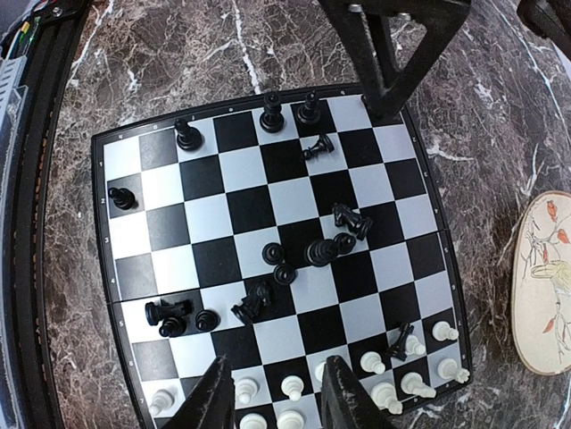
Query: Which is the far one, the spot at pixel 350,44 or the spot at pixel 536,307?
Result: the spot at pixel 536,307
Query: How far does the camera sit from the spot at pixel 456,128?
Result: approximately 0.263 m
Query: i need the depth for the spot at pixel 367,342
Result: approximately 0.207 m
Query: I want to know how far the spot at pixel 57,341 is from the camera.
Result: approximately 0.207 m
Query: Say the depth of the spot at pixel 338,213.
Result: approximately 0.216 m
Query: Along the viewing direction, how far away is the spot at pixel 45,144?
Result: approximately 0.239 m
Query: What's the as-the-crow-flies distance from the spot at pixel 57,341 to the spot at pixel 536,307?
Result: approximately 0.460 m
Query: Compute the norm of the vector from the spot at pixel 367,342 to the spot at pixel 350,44.
Result: approximately 0.195 m
